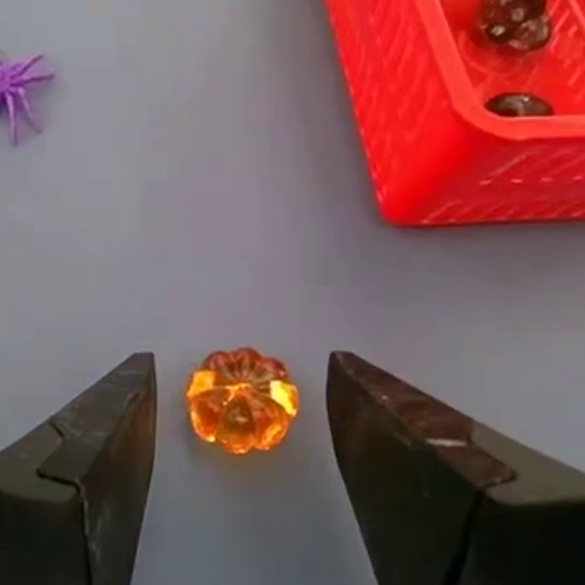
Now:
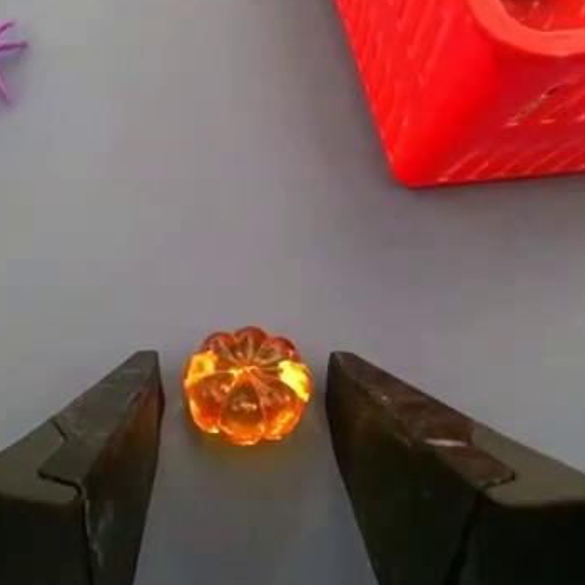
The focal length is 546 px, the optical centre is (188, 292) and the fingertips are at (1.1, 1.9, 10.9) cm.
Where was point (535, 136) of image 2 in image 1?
[506, 192]
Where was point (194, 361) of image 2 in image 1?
[196, 377]
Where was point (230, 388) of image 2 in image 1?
[227, 402]
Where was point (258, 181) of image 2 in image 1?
[260, 211]
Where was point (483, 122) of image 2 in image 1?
[458, 181]
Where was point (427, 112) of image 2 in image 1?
[412, 166]
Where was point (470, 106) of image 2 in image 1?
[448, 166]
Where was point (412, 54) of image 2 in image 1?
[401, 114]
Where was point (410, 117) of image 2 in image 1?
[398, 167]
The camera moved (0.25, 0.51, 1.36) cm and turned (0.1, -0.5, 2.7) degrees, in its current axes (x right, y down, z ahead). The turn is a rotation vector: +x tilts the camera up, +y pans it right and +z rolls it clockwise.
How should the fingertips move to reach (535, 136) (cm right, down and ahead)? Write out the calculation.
Match in image 1: (506, 192)
Lens distortion: small
Without the rotation = (506, 192) rotated by (-0.1, 0.5, -2.7) degrees = (507, 177)
Parallax in y = 177 − 136 = 41 px
Pixels from centre = 177 − 292 = -115 px
Depth = (focal length × move down − pixels from centre × move ahead) ÷ parallax = (546 × 0.51 − (-115) × 1.36) ÷ 41 = (278.46 − (-156.4)) ÷ 41 = 434.86 ÷ 41 = 10.6 cm
Right of the camera = (x − centre x) × depth ÷ focal length = (535 − 188) × 10.6 ÷ 546 = 6.7 cm
Down from the camera = (y − centre y) × depth ÷ focal length = (136 − 292) × 10.6 ÷ 546 = -3.0 cm
Offset = (right, down, depth) − fingertips = (6.7, -3.0, 10.6) − (1.1, 1.9, 10.9) = (5.6, -4.9, -0.3) cm
Would closing now pinch that exact spot? no
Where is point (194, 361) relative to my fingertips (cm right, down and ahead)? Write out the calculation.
Match in image 1: (196, 377)
Lens distortion: small
Without the rotation = (196, 377) rotated by (-0.1, 0.5, -2.7) degrees = (205, 377)
Parallax in y = 377 − 361 = 16 px
Pixels from centre = 377 − 292 = 85 px
Depth = (focal length × move down − pixels from centre × move ahead) ÷ parallax = (546 × 0.51 − 85 × 1.36) ÷ 16 = (278.46 − 115.6) ÷ 16 = 162.86 ÷ 16 = 10.2 cm
Right of the camera = (x − centre x) × depth ÷ focal length = (194 − 188) × 10.2 ÷ 546 = 0.1 cm
Down from the camera = (y − centre y) × depth ÷ focal length = (361 − 292) × 10.2 ÷ 546 = 1.3 cm
Offset = (right, down, depth) − fingertips = (0.1, 1.3, 10.2) − (1.1, 1.9, 10.9) = (-1.0, -0.6, -0.7) cm
Would closing now pinch that exact spot? yes
